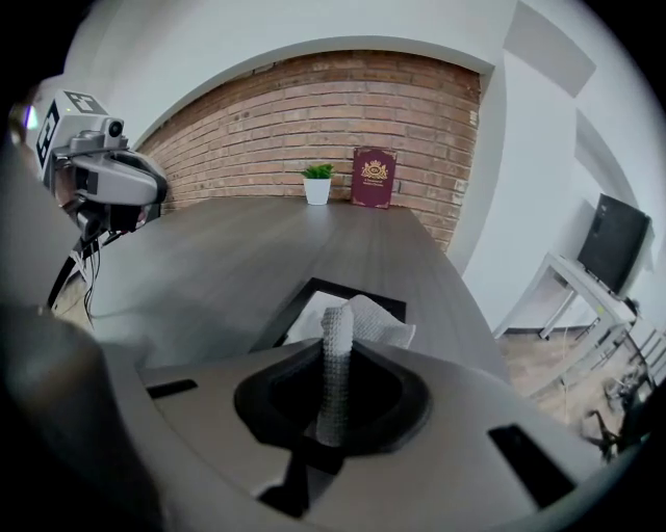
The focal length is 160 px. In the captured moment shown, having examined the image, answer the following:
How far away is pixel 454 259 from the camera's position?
0.616 meters

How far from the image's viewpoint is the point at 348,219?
44.1 centimetres

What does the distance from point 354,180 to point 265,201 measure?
0.410 meters

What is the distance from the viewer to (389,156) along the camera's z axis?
48.8 centimetres

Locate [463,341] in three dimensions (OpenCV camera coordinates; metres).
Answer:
(0.129, 0.081, 0.125)

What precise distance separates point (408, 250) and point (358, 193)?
39.1 centimetres

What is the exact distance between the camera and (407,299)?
0.584 feet

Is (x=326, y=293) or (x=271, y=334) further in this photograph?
(x=326, y=293)

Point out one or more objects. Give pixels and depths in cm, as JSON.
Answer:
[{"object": "brick wall", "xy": [271, 126], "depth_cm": 58.3}, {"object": "maroon book", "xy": [373, 177], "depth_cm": 54.2}]

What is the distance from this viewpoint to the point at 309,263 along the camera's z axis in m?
0.237

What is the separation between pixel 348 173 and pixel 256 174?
494mm

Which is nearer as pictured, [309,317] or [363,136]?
[309,317]

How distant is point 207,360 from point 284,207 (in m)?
0.543

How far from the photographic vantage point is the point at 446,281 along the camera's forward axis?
8.32 inches

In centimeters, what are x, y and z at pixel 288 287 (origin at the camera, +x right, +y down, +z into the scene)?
(-6.0, 3.2, 18.9)

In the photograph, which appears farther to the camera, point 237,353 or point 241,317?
point 241,317

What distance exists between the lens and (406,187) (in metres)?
0.605

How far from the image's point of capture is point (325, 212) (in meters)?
0.502
